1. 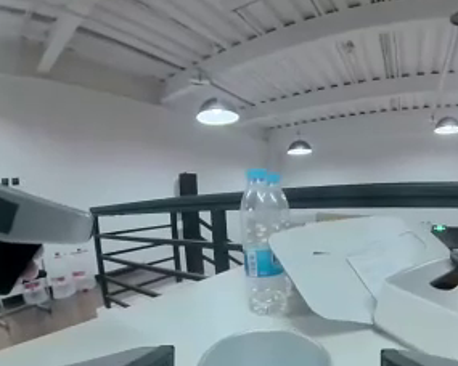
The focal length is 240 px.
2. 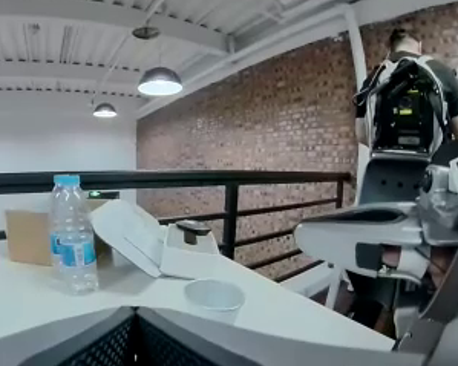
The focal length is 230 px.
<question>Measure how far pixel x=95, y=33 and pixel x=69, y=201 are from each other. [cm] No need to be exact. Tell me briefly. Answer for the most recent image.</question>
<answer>Looks like 368 cm.</answer>
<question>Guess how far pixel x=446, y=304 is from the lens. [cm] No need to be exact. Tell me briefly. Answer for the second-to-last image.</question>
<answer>Close to 16 cm.</answer>
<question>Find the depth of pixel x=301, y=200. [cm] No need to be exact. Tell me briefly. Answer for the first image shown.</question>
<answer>Looks like 84 cm.</answer>
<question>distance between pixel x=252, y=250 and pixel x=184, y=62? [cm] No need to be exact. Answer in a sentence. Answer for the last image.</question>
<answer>My estimate is 355 cm.</answer>
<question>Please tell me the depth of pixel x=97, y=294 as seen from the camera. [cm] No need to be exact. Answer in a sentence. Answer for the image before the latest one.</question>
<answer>I'd say 264 cm.</answer>
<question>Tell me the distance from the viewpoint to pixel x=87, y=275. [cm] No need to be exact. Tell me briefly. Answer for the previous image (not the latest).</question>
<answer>Estimated at 284 cm.</answer>
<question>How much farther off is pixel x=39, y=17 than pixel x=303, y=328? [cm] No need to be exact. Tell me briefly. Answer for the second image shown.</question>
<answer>127 cm more distance.</answer>
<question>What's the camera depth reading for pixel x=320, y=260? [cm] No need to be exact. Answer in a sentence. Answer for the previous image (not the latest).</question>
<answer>The depth is 31 cm.</answer>
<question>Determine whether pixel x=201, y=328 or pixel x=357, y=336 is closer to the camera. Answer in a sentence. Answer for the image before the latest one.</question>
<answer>Pixel x=357, y=336 is closer to the camera.</answer>
